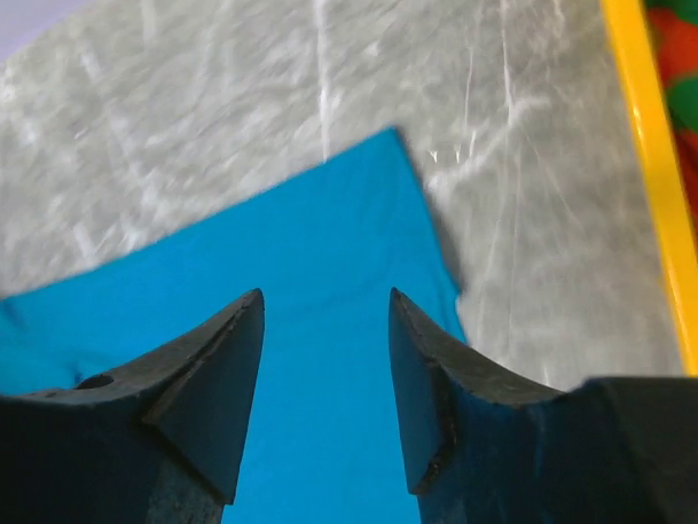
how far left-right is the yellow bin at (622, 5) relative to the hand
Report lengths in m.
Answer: 0.115 m to the right
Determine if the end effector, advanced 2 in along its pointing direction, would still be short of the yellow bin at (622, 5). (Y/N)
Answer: Y
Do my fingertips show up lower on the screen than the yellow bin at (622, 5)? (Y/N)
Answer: Y
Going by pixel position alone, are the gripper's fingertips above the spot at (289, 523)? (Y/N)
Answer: Y
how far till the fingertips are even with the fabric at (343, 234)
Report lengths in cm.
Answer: about 12.3 cm
